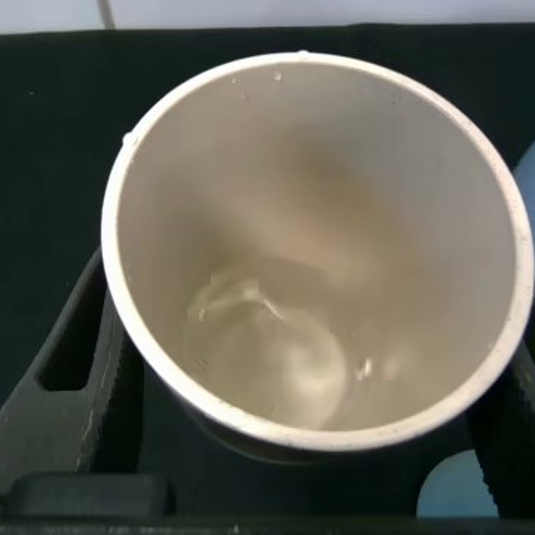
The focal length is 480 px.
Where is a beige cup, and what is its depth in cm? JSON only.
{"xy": [311, 193], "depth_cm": 12.5}
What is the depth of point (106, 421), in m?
0.074
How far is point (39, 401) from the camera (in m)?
0.075
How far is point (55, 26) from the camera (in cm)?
35.3
